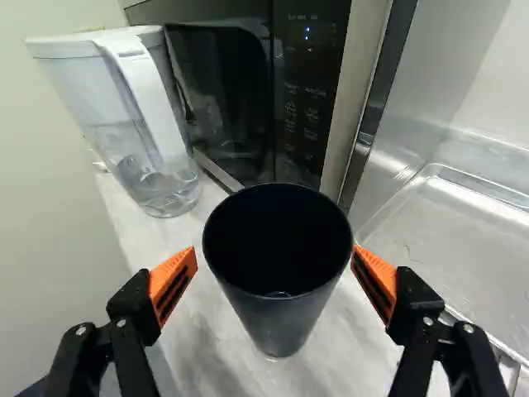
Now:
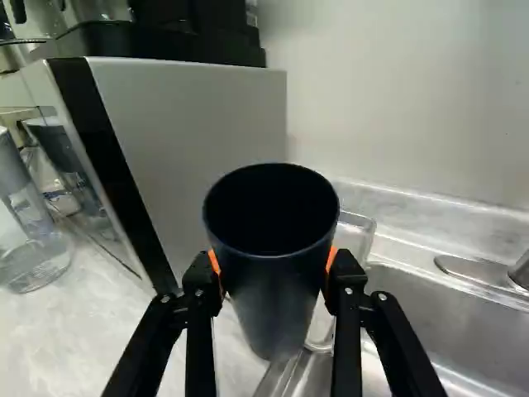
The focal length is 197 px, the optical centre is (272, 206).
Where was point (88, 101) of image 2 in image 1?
out of view
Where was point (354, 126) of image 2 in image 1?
out of view
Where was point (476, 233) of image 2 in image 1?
out of view
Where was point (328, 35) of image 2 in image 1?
out of view
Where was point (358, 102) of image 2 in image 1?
out of view
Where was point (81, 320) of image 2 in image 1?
hidden
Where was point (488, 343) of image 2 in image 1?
out of view
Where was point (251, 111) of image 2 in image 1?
[484, 24]
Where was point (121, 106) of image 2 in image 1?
out of view
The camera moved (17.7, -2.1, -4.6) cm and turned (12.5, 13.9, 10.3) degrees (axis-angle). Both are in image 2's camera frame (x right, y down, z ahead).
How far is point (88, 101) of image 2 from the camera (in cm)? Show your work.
Same point in image 1: out of view, so can't triangulate
Depth ≈ 16.1 cm
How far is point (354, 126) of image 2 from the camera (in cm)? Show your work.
Same point in image 1: out of view, so can't triangulate
Depth ≈ 44.0 cm
